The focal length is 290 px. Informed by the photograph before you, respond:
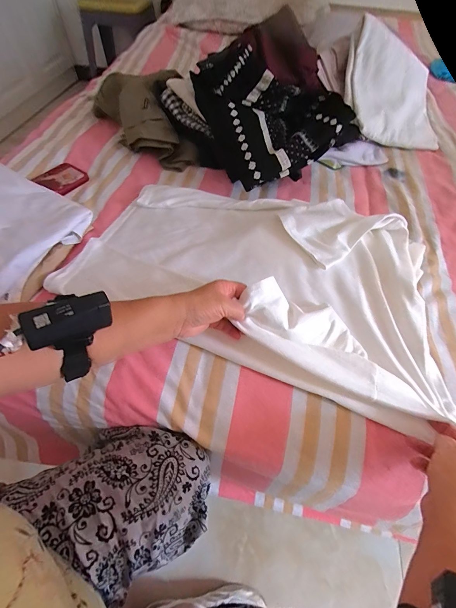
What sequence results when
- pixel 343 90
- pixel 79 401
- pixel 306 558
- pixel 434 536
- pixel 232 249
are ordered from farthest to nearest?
1. pixel 343 90
2. pixel 306 558
3. pixel 232 249
4. pixel 79 401
5. pixel 434 536

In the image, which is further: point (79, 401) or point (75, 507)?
point (79, 401)

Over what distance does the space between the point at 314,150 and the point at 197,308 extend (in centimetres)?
44.3

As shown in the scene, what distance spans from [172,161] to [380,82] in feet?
1.81

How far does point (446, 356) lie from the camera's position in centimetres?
42.3

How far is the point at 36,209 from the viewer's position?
499 mm

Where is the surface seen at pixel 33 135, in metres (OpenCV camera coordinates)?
(-0.467, -0.405, 0.691)

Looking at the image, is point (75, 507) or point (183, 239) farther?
point (183, 239)

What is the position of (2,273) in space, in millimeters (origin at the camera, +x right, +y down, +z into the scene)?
(-329, -44, 418)

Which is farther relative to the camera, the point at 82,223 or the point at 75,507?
the point at 82,223

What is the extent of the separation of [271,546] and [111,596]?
0.44 meters

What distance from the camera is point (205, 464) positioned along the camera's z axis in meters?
0.38

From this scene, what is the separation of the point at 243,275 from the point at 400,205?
400mm

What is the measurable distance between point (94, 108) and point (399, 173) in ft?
2.57

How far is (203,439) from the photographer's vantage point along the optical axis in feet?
1.20

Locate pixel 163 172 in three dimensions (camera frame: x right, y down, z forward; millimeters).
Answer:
(-145, -296, 646)

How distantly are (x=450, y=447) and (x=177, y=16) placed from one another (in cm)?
161.2

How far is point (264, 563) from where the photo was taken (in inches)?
25.07

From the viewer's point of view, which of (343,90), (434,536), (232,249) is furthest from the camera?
(343,90)

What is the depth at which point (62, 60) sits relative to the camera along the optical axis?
1.56 meters

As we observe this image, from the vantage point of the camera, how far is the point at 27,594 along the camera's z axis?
0.19 meters

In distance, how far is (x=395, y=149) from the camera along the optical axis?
0.73 meters

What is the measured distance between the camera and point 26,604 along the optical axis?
18.6cm
